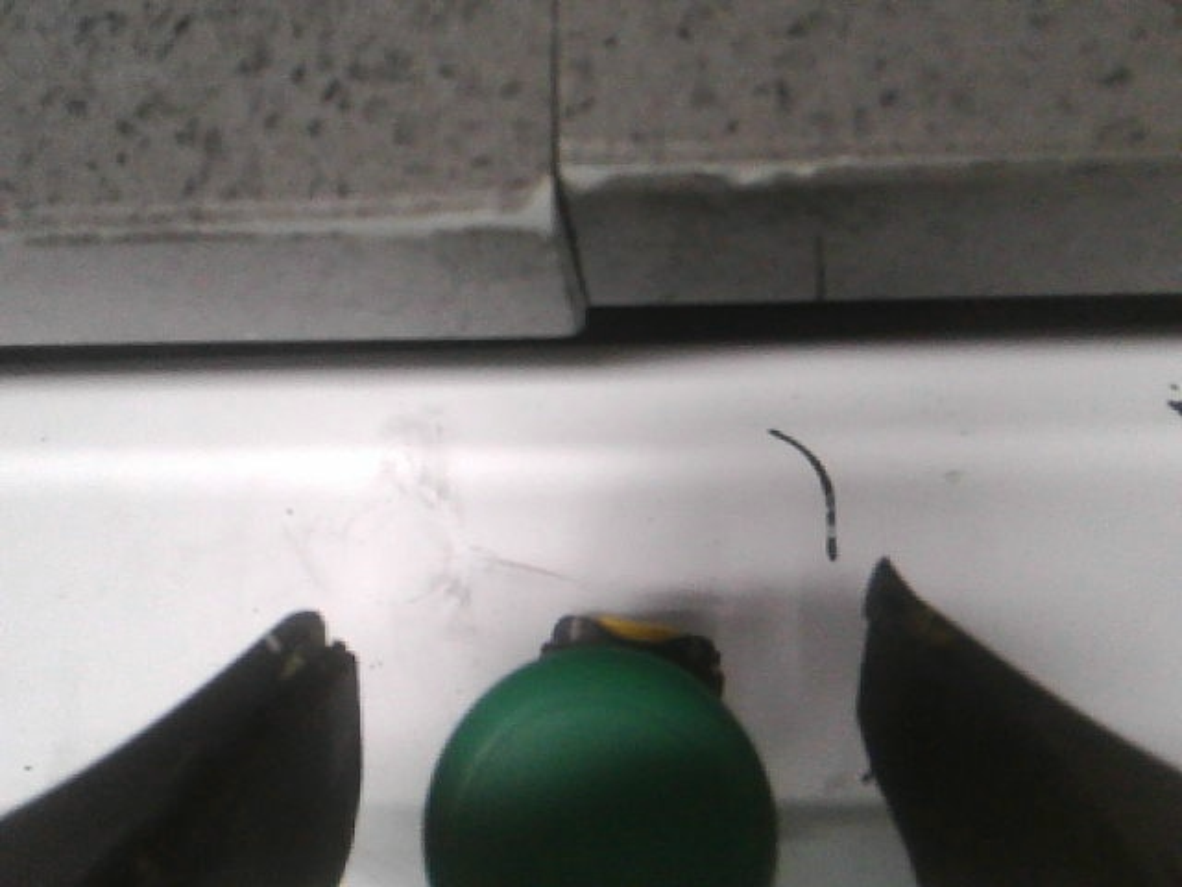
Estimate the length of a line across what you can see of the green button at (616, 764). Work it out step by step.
Real size ≈ 3.7 cm
Opposite edges: (436, 764), (763, 764)
Size in the image = 763 − 436 = 327 px
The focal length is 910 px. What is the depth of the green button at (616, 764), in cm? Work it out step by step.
Depth = focal length × real size / size in the image = 910 × 3.7 / 327 = 10.3 cm
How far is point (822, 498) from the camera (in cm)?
18.1
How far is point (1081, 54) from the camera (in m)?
0.094
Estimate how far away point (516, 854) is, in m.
0.097
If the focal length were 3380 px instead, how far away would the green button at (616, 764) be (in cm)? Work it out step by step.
Depth = focal length × real size / size in the image = 3380 × 3.7 / 327 = 38.2 cm
